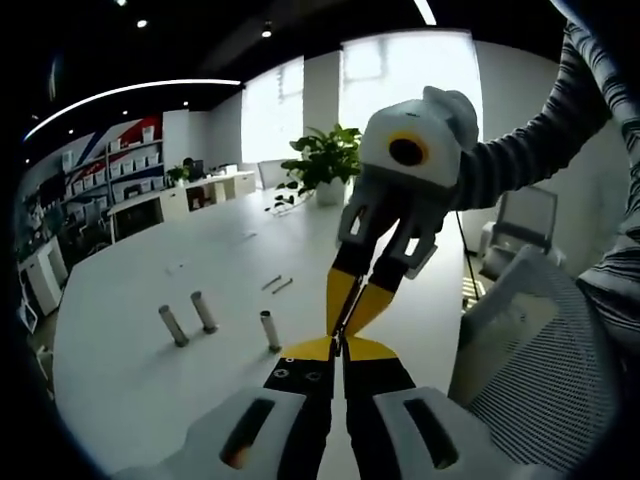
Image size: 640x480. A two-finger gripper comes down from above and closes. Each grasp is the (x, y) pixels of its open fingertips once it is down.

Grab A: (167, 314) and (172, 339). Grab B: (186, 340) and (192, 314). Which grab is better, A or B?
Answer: A

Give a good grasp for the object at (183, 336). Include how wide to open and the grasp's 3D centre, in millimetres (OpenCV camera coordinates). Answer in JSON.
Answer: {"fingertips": [[161, 332], [183, 319]], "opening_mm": 42, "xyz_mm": [-226, 115, 219]}

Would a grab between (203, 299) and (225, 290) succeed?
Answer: No

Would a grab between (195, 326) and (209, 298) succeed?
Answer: Yes

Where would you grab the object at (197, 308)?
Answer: [[191, 317], [215, 307]]

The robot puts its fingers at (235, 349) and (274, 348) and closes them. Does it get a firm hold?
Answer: No

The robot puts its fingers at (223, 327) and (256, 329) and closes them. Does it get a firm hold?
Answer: No

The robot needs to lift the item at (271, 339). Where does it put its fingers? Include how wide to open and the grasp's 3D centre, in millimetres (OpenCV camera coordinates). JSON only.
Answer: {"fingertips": [[249, 330], [293, 331]], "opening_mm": 57, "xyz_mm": [-76, 107, 236]}

